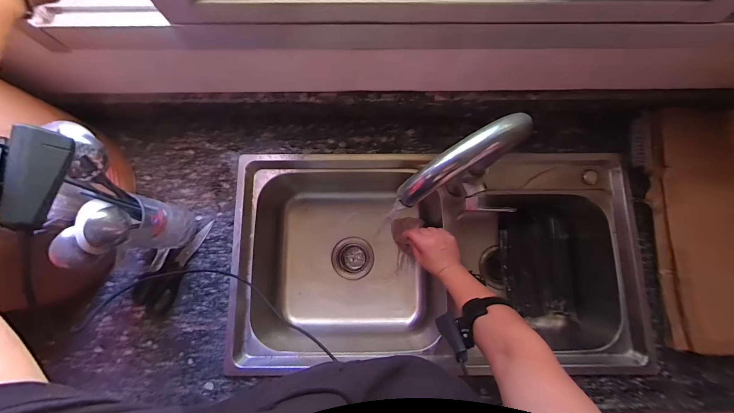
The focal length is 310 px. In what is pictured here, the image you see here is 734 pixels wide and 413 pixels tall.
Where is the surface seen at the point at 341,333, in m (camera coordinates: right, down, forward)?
(-0.060, 0.296, 0.721)

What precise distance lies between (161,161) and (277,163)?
246 mm

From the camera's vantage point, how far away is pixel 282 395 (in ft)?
0.679

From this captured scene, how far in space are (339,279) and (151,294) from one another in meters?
0.407

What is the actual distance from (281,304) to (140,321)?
0.274 meters

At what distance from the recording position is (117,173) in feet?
1.934

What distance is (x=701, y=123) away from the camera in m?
0.690

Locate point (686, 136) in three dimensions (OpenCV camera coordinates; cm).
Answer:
(73.8, -16.1, 71.3)

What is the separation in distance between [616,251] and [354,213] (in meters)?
0.574

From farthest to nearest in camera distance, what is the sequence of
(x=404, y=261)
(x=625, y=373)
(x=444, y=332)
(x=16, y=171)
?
(x=404, y=261), (x=625, y=373), (x=444, y=332), (x=16, y=171)

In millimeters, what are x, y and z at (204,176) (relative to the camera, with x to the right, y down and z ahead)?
(-343, -62, 650)

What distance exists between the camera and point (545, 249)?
73.5cm

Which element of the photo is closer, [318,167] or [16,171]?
[16,171]

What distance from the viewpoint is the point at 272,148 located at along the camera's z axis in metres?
0.659

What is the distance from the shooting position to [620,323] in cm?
57.7

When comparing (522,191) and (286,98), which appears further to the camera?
(522,191)

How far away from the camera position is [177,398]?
0.585 meters

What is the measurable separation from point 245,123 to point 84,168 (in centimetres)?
30.6

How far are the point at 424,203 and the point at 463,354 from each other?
402 mm

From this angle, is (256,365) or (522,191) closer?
(256,365)

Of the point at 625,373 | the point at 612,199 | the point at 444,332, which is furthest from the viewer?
the point at 612,199

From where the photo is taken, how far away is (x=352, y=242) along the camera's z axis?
82.2 centimetres

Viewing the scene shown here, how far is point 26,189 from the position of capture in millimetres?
207
